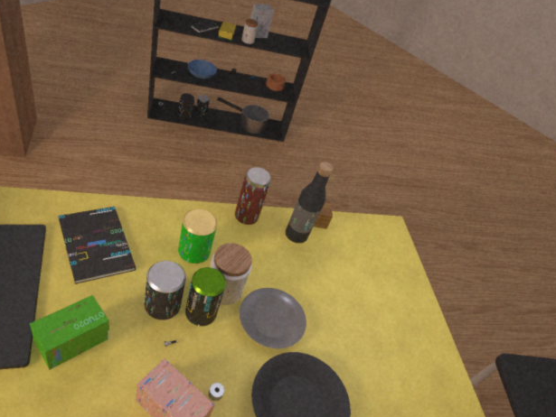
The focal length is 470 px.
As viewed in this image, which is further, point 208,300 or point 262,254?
point 262,254

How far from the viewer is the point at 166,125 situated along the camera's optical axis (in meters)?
2.777

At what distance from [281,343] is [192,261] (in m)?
0.266

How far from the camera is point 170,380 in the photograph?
0.778 meters

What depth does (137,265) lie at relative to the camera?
1.004 m

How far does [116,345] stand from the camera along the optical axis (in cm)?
87.1

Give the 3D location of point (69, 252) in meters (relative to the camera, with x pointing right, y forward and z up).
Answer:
(-0.443, 0.969, -0.093)

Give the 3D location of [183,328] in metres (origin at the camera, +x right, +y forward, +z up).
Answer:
(-0.190, 0.931, -0.243)

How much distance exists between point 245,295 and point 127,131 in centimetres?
191.6

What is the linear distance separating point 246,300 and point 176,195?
1509mm

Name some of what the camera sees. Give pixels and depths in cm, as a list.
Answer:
- box (174,402): 75.5 cm
- can (197,236): 97.1 cm
- gear (215,389): 85.4 cm
- jar (252,196): 108.9 cm

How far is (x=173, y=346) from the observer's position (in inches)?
35.42

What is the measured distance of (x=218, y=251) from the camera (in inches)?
36.84

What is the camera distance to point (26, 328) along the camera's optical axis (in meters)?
0.834

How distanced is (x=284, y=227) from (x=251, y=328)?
1.036 feet

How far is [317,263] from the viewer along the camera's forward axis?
3.745 ft
